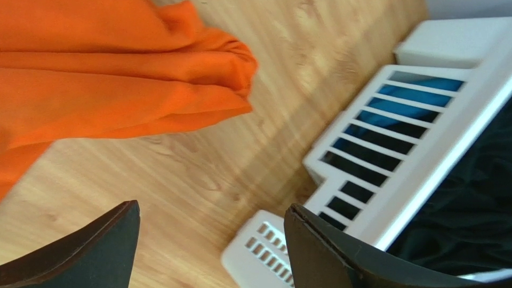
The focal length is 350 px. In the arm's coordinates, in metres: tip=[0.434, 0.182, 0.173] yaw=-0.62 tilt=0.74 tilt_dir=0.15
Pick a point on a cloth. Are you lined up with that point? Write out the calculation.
Cloth: at (28, 60)
Where the gripper would land if lowered vertically: (109, 129)
Offset right in the picture ≈ -0.050 m
Offset up in the picture ≈ 0.056 m
Picture right, in the arm's axes = (cos(yaw), sin(yaw)) = (cos(-0.62), sin(-0.62)) = (0.814, -0.581)
Picture up, in the arm's axes = (-sin(yaw), cos(yaw)) = (0.581, 0.814)
Move = offset right × picture right + offset up × picture up = -0.050 × (0.814, -0.581) + 0.056 × (0.581, 0.814) = (-0.008, 0.075) m
New position = tip + move = (0.434, 0.182) + (-0.008, 0.075) = (0.426, 0.257) m
Length of the move = √((-0.008)² + 0.075²) = 0.075 m
Lined up (within 0.02 m)? 0.075 ≥ 0.02, so no
